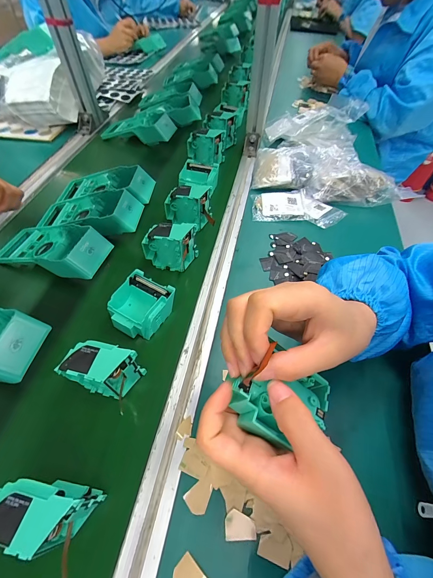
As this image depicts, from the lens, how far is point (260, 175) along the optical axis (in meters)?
0.559

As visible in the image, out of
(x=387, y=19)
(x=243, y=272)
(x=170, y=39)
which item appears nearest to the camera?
(x=243, y=272)

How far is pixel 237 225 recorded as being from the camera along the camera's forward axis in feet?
1.660

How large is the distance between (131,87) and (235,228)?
0.704m

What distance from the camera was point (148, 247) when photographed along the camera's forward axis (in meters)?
0.410

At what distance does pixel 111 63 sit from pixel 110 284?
42.72 inches

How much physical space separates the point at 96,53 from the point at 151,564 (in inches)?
46.41

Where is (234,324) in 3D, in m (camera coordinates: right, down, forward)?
(0.012, 0.024, 0.177)

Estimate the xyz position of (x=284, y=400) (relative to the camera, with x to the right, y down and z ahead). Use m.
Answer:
(0.042, 0.070, 0.164)

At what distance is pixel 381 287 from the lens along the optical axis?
243 millimetres

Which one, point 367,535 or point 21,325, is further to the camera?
point 21,325

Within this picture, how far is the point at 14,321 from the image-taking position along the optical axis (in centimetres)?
32.6

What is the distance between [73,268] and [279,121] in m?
0.640

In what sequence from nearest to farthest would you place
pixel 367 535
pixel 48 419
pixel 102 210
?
1. pixel 367 535
2. pixel 48 419
3. pixel 102 210

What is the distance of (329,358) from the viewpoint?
0.176 metres

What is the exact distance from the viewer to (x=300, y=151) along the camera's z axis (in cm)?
58.9

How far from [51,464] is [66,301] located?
22.9 cm

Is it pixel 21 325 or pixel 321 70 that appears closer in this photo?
pixel 21 325

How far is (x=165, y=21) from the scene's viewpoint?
1399mm

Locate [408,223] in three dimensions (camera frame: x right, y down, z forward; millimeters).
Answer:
(1232, -417, 1687)

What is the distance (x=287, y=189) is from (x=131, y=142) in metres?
0.422

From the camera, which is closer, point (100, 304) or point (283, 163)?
point (100, 304)

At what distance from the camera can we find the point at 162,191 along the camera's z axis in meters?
0.576
